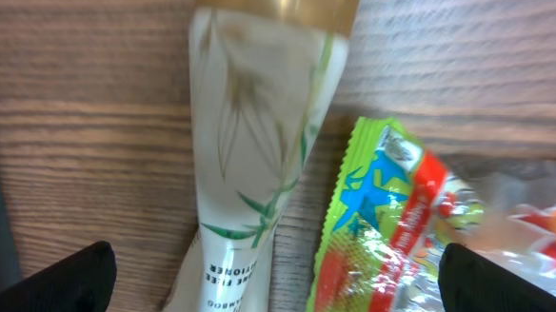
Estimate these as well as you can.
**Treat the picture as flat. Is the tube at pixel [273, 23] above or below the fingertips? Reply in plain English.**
In the picture, the tube at pixel [273, 23] is above the fingertips.

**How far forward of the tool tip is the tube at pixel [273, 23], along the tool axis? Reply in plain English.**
6 millimetres ahead.

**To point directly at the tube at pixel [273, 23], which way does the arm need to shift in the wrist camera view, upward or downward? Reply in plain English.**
Should be up.

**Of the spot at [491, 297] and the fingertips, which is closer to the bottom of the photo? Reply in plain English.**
The spot at [491, 297] is closer to the bottom edge than the fingertips.

